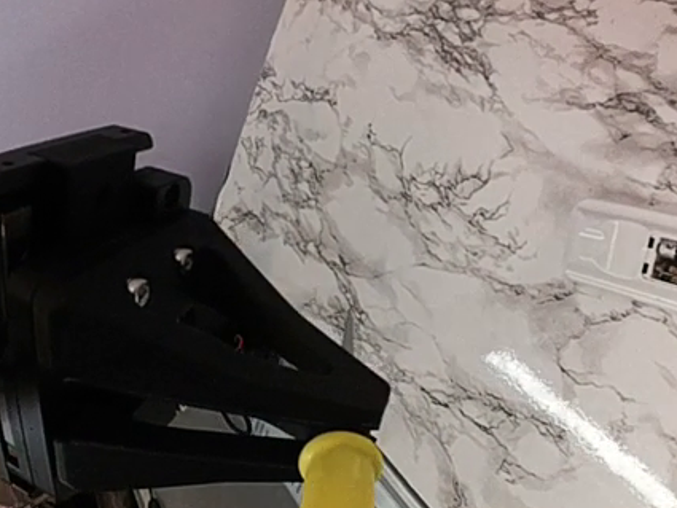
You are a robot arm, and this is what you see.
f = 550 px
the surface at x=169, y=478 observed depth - 4.9 inches
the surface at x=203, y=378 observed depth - 4.5 inches
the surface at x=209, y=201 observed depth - 31.1 inches
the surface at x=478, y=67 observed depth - 15.0 inches
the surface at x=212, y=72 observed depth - 27.1 inches
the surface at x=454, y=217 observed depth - 15.4 inches
